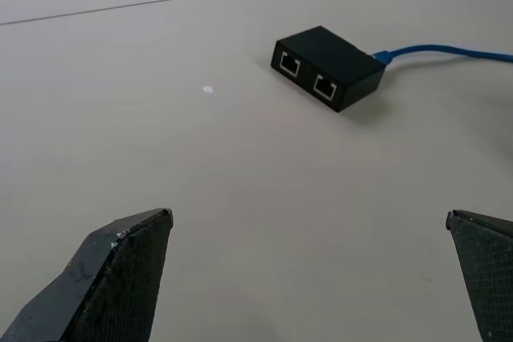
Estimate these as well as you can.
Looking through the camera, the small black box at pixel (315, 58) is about 23.8 centimetres away.
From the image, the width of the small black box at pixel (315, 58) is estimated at 6.2 centimetres.
